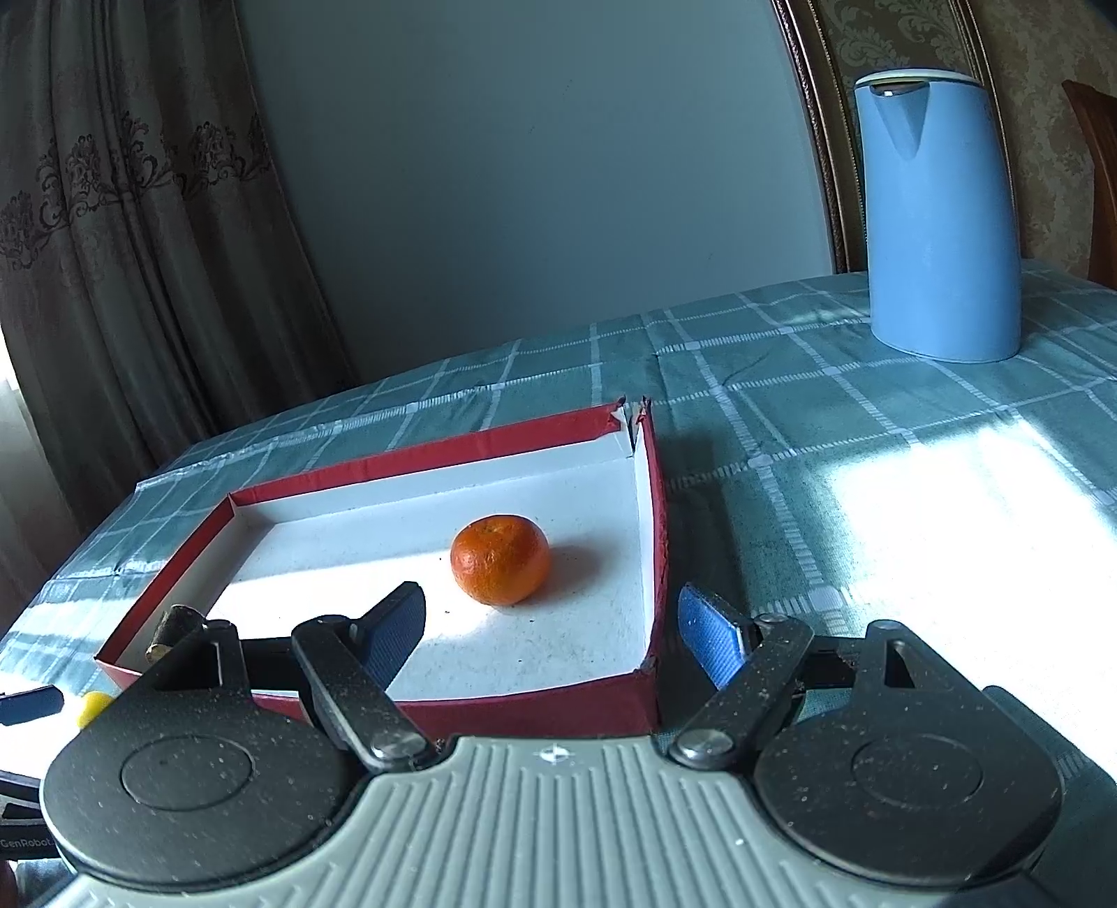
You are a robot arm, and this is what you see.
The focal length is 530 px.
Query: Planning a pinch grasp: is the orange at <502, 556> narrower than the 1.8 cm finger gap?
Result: No
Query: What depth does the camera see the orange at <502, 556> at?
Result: Roughly 21.8 cm
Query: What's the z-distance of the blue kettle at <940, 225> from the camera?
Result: Roughly 27.3 cm
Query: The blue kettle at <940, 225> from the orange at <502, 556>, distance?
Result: Roughly 37.7 cm
